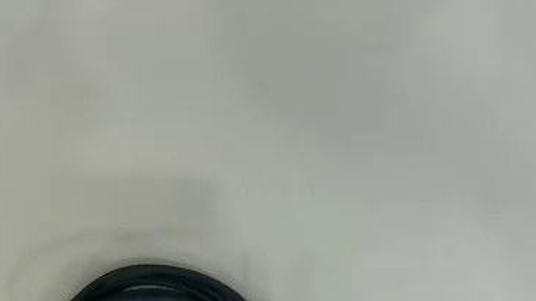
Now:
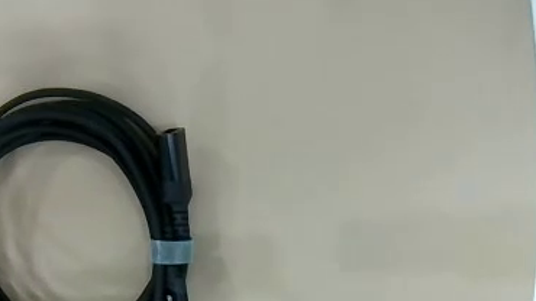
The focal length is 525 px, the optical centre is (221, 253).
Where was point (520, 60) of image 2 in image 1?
out of view
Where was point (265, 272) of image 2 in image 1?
out of view
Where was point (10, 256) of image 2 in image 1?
out of view
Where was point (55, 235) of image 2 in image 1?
out of view
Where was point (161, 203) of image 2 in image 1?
out of view
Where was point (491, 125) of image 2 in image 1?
out of view
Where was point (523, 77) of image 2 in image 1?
out of view
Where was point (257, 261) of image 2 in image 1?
out of view
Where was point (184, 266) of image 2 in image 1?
out of view
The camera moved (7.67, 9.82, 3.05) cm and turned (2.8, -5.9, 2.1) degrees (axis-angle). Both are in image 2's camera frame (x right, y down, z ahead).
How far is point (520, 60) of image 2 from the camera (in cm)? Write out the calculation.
Same point in image 1: out of view, so can't triangulate
Depth ~ 21.5 cm
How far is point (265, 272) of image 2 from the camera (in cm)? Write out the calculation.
Same point in image 1: out of view, so can't triangulate
Depth ~ 25.2 cm
